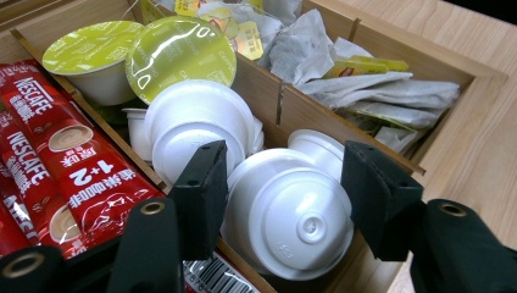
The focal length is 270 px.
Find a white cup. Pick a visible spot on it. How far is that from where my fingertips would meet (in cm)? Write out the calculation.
Where the fingertips would meet: at (281, 164), depth ≈ 11.4 cm
White cup: at (288, 226), depth ≈ 8.1 cm
Forward = object depth - fingertip depth = 8.1 - 11.4 = -3.3 cm
Right of the fingertips ≈ -0.1 cm
Down from the fingertips ≈ 1.7 cm
Straight-line distance = sqrt(forward^2 + right^2 + down^2) = sqrt((-3.3)^2 + (-0.1)^2 + 1.7^2) = 3.7 cm
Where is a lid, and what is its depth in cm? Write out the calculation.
Location: (182, 50)
Opposite edges: (126, 67), (228, 44)
Size in pixels = sqrt((228 - 126)^2 + (67 - 44)^2) = 105 px
Physical size ≈ 5.1 cm
Distance = focal length * physical size / size in pixels = 270 * 5.1 / 105 = 13.1 cm
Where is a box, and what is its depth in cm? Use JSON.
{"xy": [288, 112], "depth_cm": 13.9}
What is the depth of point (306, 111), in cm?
12.8
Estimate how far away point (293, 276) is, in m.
0.082
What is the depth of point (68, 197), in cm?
8.7
